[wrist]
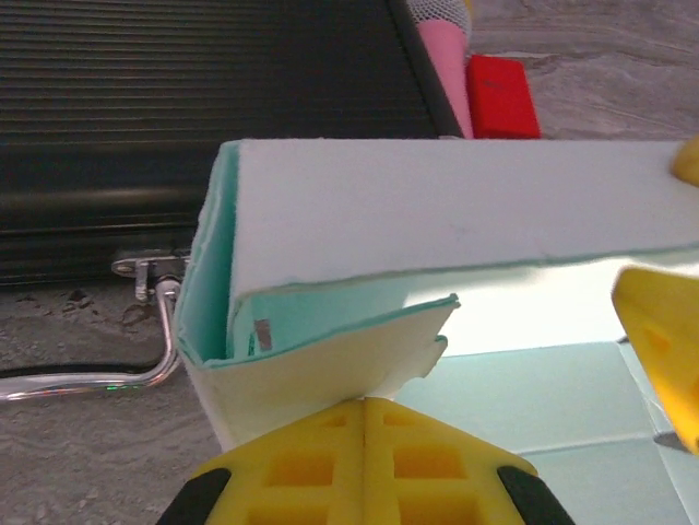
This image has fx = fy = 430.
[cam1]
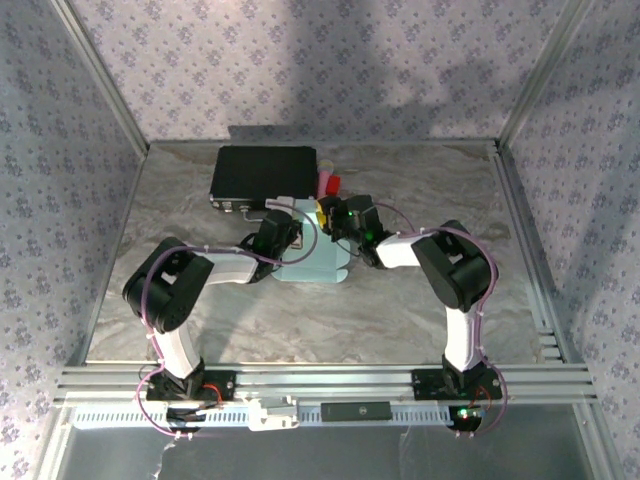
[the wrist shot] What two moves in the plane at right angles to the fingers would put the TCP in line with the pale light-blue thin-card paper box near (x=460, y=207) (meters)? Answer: 0.016 metres right and 0.049 metres up.
